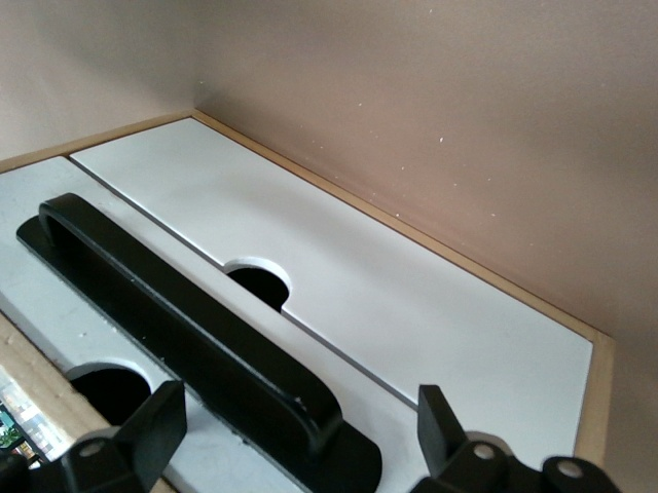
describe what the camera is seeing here A close view of white panels with round cutouts in a light wood frame, with a black handle on one panel, a brownish wall behind and black gripper fingers at the bottom.
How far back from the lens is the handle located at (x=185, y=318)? 153 mm.
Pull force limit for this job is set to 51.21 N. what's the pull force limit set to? The pull force limit is 51.21 N.
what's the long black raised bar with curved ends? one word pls Handle
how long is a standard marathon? About 42.2 km
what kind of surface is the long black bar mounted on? A flat white panel
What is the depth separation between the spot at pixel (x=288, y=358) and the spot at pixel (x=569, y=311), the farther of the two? 78 mm.
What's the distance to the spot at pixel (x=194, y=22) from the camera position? 286 mm.
